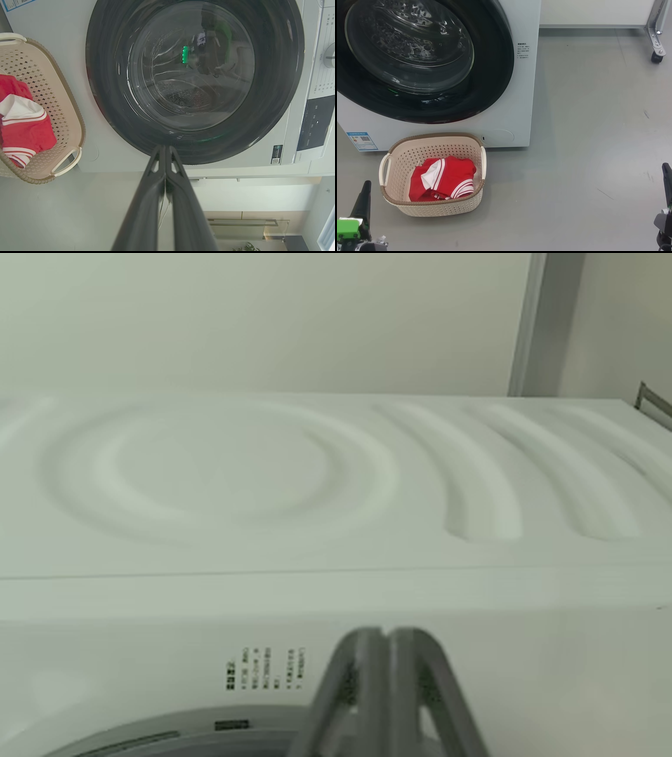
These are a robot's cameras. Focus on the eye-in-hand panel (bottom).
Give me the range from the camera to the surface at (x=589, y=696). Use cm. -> 50 centimetres.
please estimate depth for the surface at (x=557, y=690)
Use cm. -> 50 centimetres.
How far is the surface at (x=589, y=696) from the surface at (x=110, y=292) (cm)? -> 72 centimetres.
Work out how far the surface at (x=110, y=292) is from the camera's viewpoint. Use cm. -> 100 centimetres.
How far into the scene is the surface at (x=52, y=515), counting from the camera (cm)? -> 57 centimetres.
